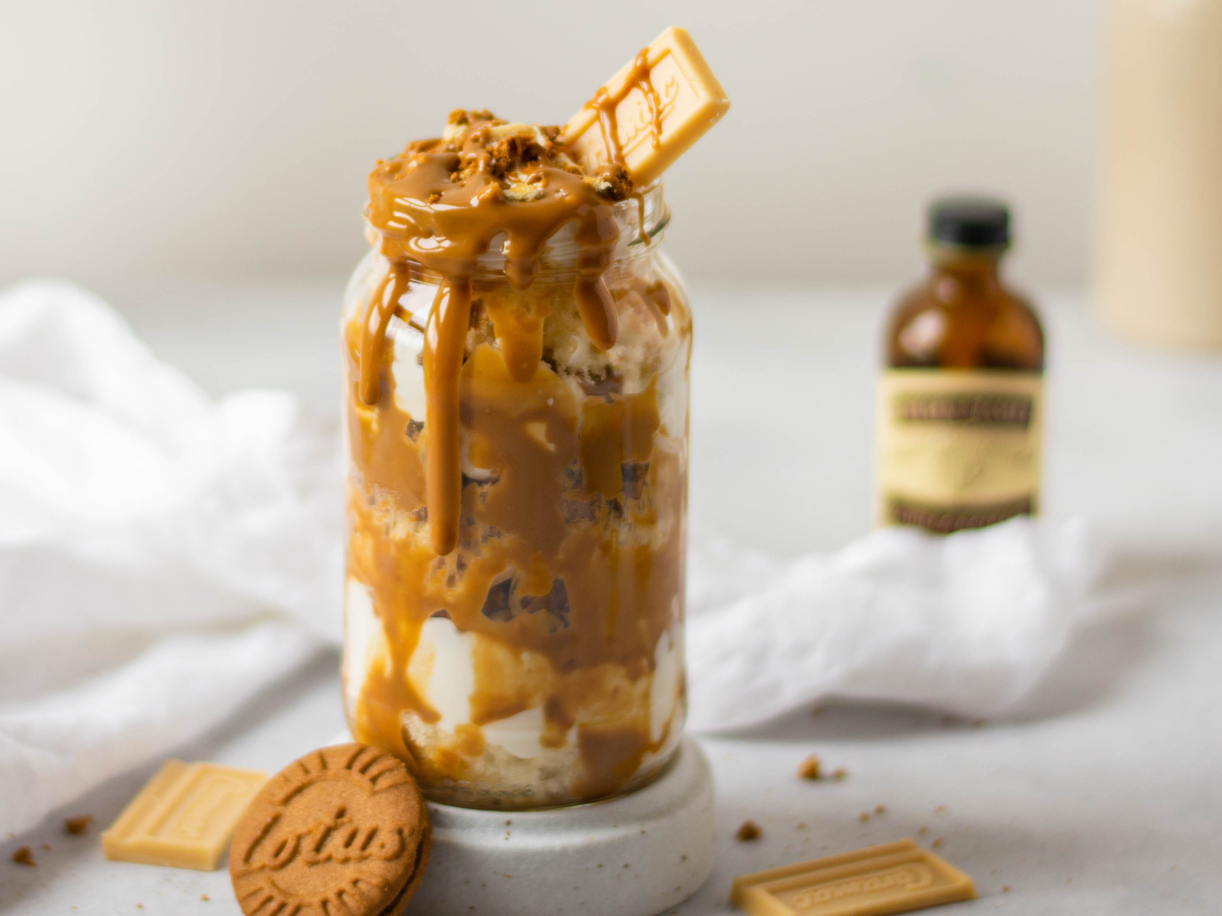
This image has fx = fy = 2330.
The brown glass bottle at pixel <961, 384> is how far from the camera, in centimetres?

67.5

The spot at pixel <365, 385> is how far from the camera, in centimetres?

50.4

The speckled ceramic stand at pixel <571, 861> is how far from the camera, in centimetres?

51.4

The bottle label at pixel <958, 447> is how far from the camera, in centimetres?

68.0

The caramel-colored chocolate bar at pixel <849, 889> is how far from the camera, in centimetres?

53.0

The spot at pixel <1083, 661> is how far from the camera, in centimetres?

65.2

